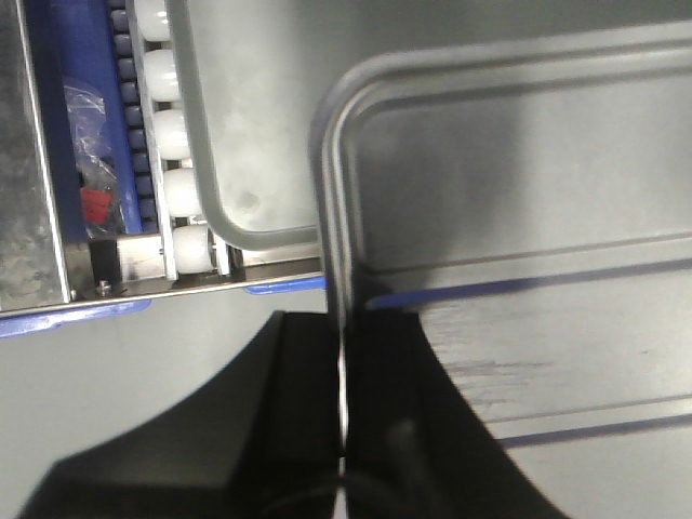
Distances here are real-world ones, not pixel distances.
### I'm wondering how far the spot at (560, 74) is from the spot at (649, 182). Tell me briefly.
Close to 3.7 cm.

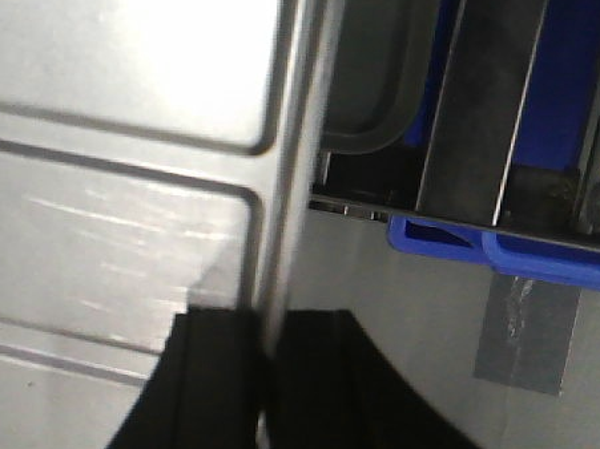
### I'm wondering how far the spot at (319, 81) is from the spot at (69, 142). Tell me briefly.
Close to 5.0 cm.

